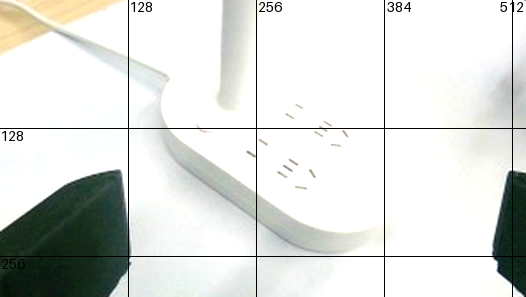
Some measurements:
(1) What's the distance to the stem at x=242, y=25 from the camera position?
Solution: 8.4 in
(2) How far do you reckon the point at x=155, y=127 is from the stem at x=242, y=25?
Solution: 4.5 in
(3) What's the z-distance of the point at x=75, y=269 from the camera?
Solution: 2.7 in
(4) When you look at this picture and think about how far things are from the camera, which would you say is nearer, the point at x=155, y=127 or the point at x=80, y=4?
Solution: The point at x=155, y=127
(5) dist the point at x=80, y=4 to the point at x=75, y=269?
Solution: 15.8 in
